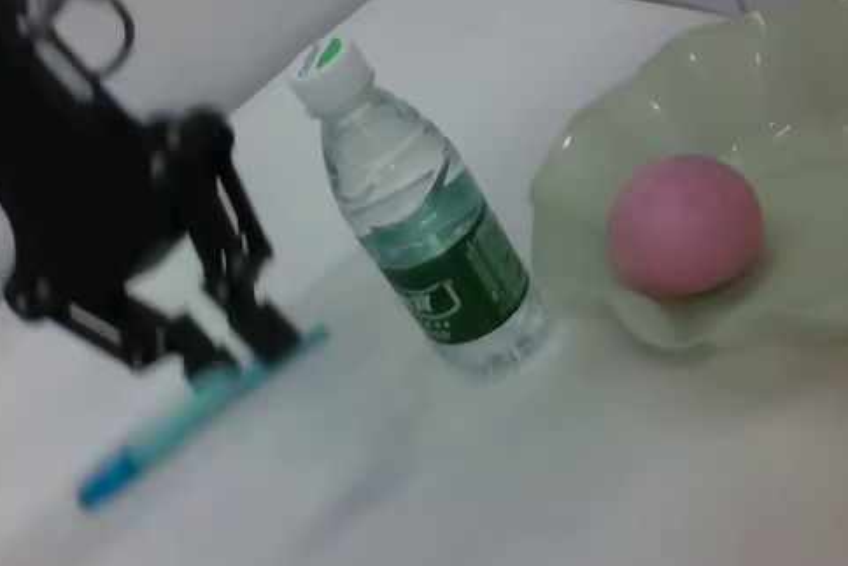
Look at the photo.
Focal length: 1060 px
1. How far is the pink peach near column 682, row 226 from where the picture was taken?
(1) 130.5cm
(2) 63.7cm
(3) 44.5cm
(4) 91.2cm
(3) 44.5cm
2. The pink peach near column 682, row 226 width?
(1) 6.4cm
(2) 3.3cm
(1) 6.4cm
